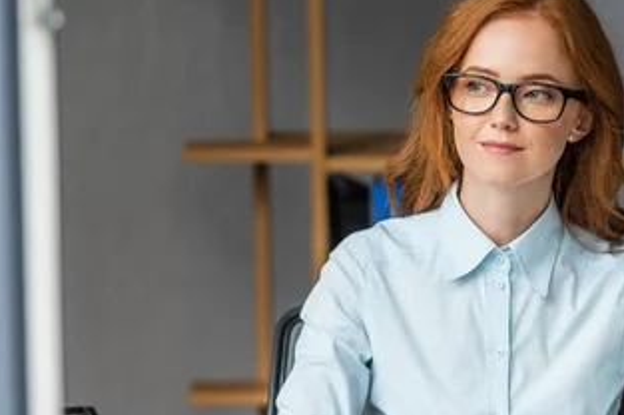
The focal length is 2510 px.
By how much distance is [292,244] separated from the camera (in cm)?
605

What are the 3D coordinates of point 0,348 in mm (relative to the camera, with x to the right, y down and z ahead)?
(-231, 105, 1870)

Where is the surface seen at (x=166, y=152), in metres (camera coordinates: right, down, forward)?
(-0.35, -0.13, 5.98)

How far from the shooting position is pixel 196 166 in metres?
6.02

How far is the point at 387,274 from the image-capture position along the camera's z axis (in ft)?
12.1

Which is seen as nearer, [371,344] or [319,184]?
[371,344]

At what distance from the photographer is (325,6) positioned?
19.6 ft

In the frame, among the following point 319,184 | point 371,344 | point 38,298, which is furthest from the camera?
point 319,184

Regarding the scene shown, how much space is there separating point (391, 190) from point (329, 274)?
0.40 metres

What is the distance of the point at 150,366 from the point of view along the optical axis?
6.06 m

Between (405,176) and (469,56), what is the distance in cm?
37

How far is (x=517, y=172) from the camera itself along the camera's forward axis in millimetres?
3622

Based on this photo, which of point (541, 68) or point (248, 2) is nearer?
point (541, 68)

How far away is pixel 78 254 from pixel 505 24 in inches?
97.1

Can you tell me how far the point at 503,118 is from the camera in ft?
11.8

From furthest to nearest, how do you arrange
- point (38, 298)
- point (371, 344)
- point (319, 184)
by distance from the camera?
point (319, 184) > point (371, 344) > point (38, 298)

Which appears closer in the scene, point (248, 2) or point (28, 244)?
point (28, 244)

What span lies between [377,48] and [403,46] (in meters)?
0.06

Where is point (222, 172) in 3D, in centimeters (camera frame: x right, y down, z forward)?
(-21, -8, 602)

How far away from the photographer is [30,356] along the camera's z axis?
191cm

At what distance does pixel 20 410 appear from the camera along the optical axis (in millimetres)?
1879

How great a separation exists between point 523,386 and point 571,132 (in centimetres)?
40

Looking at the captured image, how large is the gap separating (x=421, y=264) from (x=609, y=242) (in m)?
0.34
